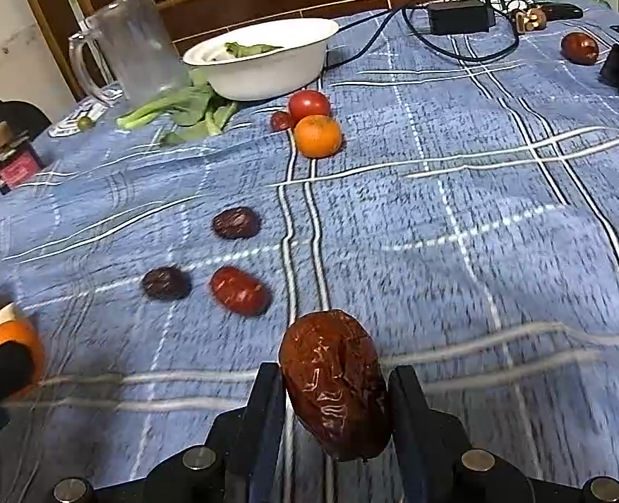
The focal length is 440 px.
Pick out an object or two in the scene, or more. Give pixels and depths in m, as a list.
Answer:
- wrinkled red date (337, 392): 0.106 m

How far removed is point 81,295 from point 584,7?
24.88 inches

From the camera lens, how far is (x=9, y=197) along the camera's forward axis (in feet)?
1.377

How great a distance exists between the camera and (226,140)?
336 mm

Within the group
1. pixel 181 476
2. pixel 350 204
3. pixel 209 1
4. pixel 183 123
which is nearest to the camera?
pixel 181 476

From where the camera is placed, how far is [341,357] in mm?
112

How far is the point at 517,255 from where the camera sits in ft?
0.591

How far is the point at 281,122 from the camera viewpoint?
0.328m

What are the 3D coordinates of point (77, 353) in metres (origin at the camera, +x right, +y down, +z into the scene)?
(-0.135, 0.058, 0.220)

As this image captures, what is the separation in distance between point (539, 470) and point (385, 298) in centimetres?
9.8

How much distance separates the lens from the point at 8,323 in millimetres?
150

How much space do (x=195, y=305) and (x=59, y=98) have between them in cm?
169.2

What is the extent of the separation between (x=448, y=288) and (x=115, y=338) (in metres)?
0.175

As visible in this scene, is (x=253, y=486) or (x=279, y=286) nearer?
(x=253, y=486)

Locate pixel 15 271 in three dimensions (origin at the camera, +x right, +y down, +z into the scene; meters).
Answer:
(-0.252, 0.015, 0.308)

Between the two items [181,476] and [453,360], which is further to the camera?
[453,360]

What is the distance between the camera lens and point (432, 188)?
0.226m

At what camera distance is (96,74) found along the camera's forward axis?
1407mm
